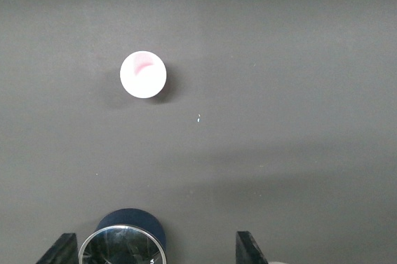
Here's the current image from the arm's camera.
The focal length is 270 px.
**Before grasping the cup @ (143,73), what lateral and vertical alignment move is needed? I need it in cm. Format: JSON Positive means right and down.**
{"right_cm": -4.9, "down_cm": -16.8}

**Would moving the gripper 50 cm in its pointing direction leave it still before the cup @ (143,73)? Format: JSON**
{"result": false}

